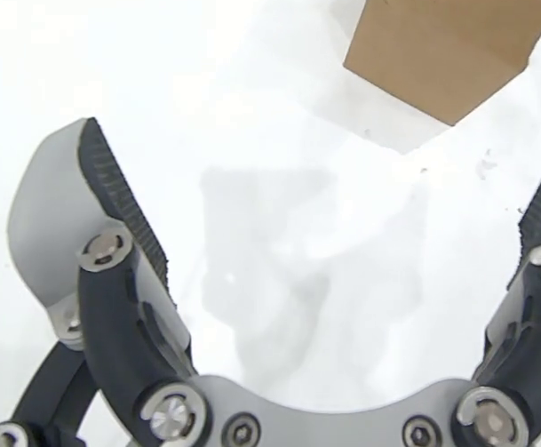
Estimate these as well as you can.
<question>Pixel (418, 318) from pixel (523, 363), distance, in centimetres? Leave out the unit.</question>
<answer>17.6</answer>
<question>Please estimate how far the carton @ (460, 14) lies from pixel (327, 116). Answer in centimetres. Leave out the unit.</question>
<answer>10.1</answer>
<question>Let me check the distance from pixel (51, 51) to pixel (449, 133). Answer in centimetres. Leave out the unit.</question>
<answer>24.5</answer>
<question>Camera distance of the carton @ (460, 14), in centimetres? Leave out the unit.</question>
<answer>16.3</answer>
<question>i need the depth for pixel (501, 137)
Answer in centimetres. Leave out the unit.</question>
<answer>24.8</answer>
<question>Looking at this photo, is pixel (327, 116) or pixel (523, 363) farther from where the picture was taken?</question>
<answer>pixel (327, 116)</answer>
